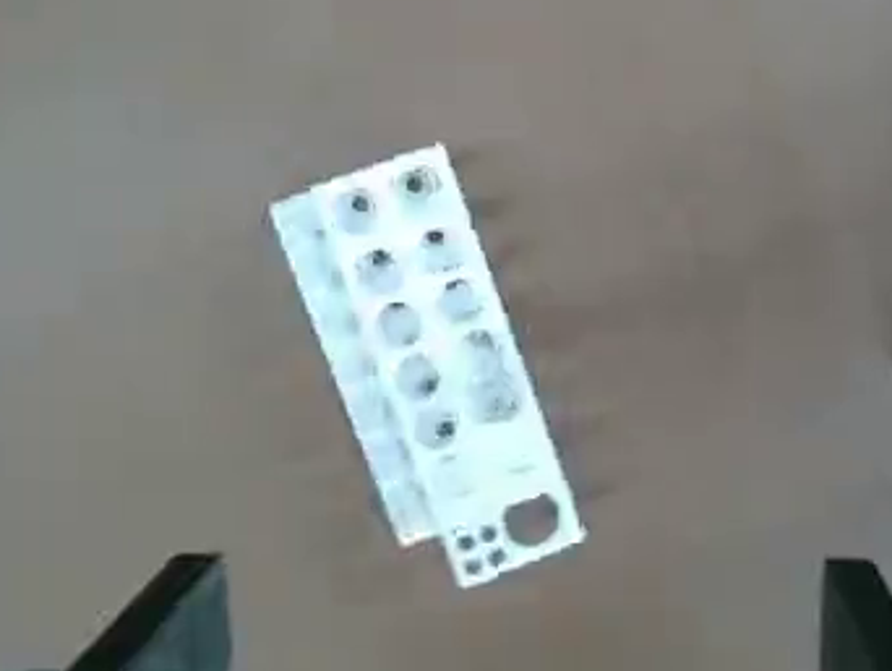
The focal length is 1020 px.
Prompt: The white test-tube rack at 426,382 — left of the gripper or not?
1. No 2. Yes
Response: 2. Yes

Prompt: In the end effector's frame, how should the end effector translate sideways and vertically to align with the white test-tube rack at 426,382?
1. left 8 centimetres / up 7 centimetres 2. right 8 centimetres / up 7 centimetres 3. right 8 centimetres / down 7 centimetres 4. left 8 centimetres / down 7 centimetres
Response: 4. left 8 centimetres / down 7 centimetres

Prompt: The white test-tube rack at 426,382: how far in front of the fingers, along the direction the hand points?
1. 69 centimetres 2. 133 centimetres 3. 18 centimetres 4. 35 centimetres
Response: 4. 35 centimetres

